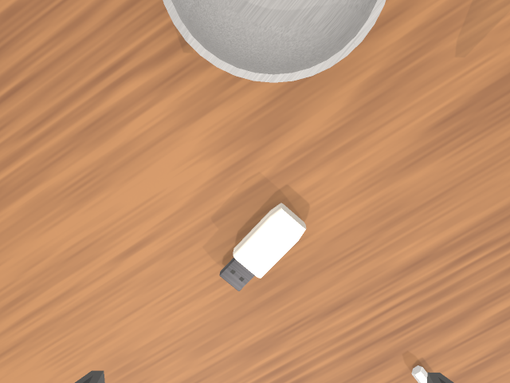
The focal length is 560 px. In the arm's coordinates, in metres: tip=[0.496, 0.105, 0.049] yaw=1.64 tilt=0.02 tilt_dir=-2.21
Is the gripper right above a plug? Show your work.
Plug: at (263, 246)
Spot straight below the gripper: (268, 263)
Error right in the picture ~ -0.003 m
Error up in the picture ~ 0.007 m
Picture right, in the arm's axes = (cos(yaw), sin(yaw)) = (cos(1.64), sin(1.64)) = (-0.069, 0.998)
Picture up, in the arm's axes = (-sin(yaw), cos(yaw)) = (-0.998, -0.069)
Move = error right * picture right + error up * picture up = -0.003 * (-0.069, 0.998) + 0.007 * (-0.998, -0.069) = (-0.007, -0.003) m
Target = tip + move = (0.496, 0.105) + (-0.007, -0.003) = (0.489, 0.102) m
Distance to move = sqrt((-0.007)**2 + (-0.003)**2) = 0.008 m
Lined up (within 0.02 m)? 0.008 < 0.02, so yes
